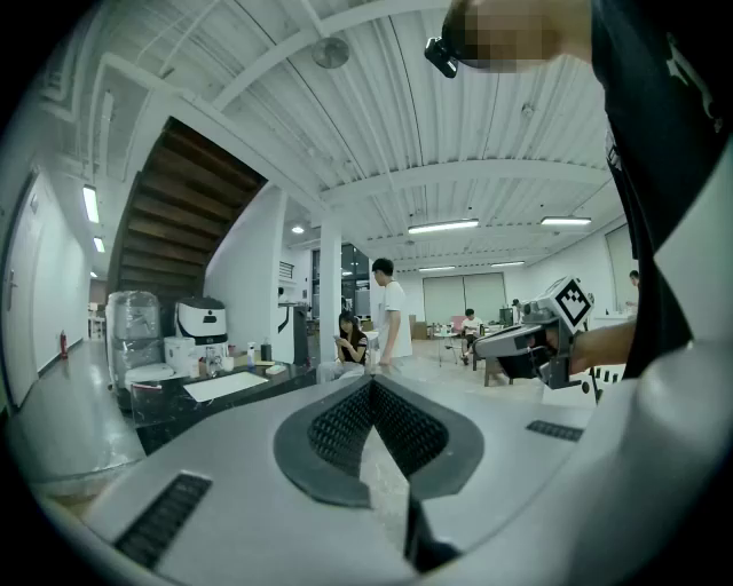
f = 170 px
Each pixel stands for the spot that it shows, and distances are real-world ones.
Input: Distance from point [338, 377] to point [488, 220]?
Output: approximately 3.79m
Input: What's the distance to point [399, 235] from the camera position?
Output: approximately 3.80m
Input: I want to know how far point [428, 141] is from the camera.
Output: approximately 1.44m
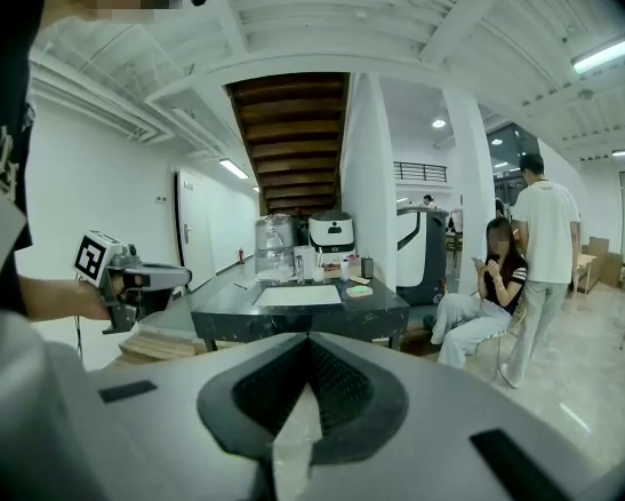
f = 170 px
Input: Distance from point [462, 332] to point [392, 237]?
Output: approximately 0.88m
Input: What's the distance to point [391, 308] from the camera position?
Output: approximately 0.69m
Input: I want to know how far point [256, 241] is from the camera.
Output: approximately 2.12m
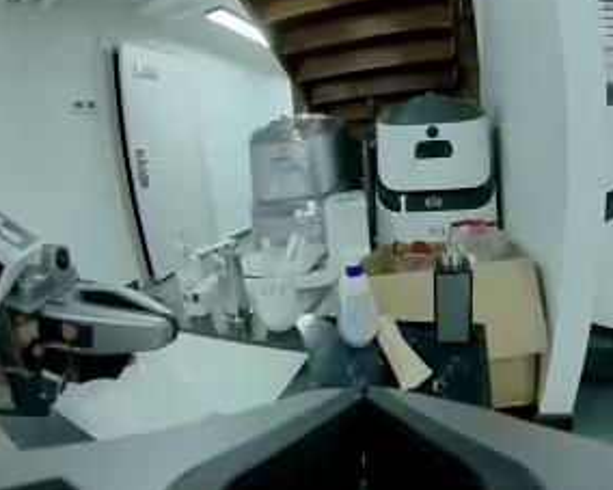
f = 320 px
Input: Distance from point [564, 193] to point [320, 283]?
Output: approximately 0.98m
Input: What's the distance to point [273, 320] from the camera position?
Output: approximately 0.62m
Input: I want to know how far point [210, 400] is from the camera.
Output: approximately 0.48m
